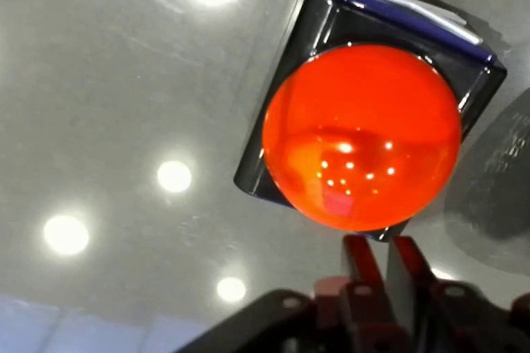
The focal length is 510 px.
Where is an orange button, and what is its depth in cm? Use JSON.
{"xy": [361, 140], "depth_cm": 20.9}
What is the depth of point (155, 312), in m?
0.426
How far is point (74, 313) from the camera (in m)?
0.433
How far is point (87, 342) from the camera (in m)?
0.453
